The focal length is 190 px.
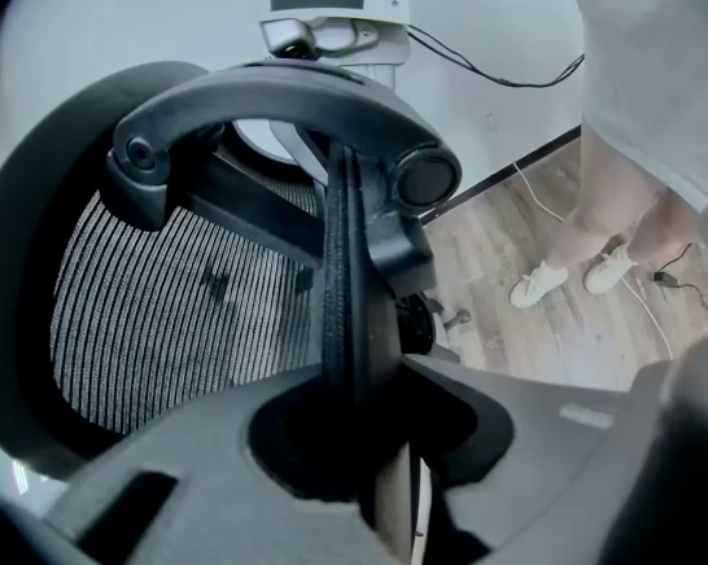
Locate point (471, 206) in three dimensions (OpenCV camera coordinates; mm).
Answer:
(671, -429, 957)

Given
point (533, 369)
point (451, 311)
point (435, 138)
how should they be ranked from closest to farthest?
point (435, 138) → point (533, 369) → point (451, 311)

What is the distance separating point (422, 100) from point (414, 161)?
798 millimetres

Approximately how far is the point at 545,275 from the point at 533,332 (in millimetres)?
253

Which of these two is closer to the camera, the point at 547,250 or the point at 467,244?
the point at 547,250

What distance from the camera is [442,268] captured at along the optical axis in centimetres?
103.5

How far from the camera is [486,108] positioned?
0.504 metres

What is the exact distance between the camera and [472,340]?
0.832 meters

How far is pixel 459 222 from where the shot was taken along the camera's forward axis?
1003 mm

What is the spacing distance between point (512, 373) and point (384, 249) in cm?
96.7

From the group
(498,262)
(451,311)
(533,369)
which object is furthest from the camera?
(451,311)

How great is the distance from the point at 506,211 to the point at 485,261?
28.8 centimetres

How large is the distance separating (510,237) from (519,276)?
0.202m

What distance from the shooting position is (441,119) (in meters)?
0.587

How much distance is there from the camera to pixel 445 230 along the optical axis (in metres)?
1.067

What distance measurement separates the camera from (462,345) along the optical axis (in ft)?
2.835

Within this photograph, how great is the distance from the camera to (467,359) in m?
0.828

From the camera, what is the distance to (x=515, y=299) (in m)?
0.717

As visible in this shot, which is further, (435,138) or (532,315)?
(532,315)

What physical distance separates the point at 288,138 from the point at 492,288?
990 millimetres

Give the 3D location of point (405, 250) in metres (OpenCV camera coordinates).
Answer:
(0.024, -0.015, 0.087)

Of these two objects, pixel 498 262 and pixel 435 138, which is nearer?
pixel 435 138

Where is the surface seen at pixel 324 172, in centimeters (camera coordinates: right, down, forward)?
(-2.8, -10.2, 16.5)
